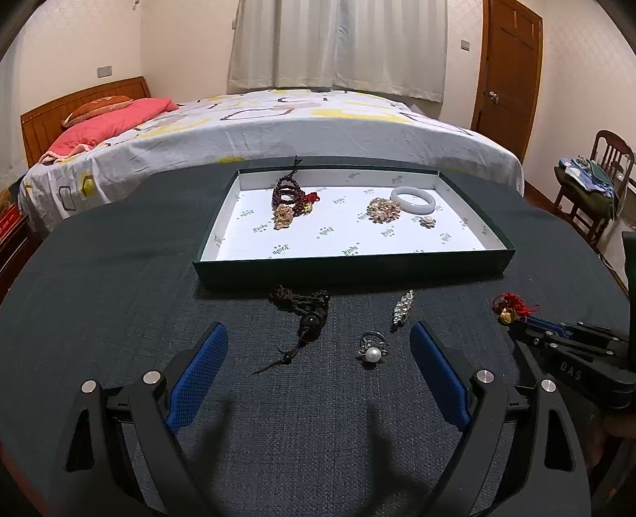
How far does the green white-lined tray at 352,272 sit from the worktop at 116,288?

247 mm

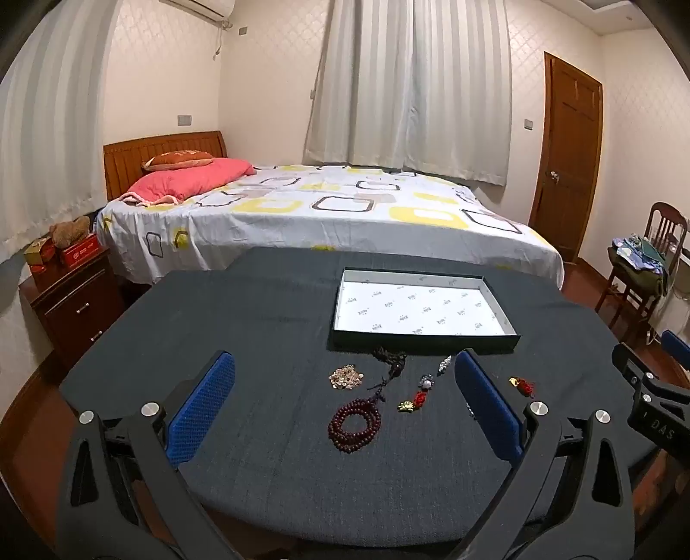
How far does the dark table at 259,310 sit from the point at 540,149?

2520 mm

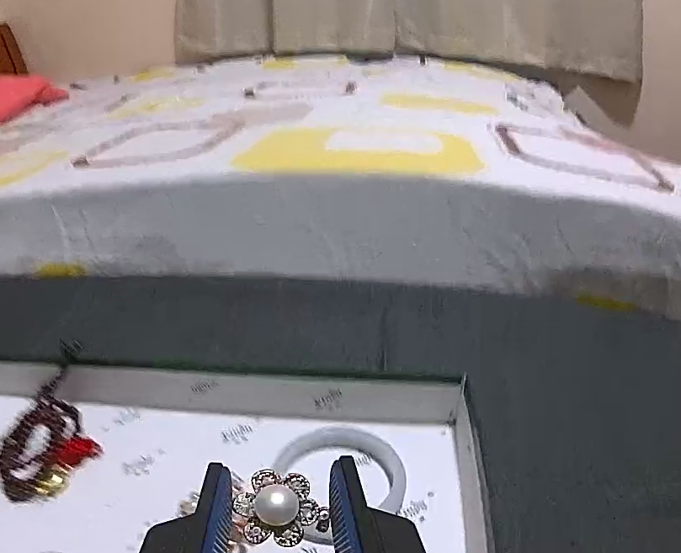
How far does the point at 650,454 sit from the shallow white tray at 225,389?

265 mm

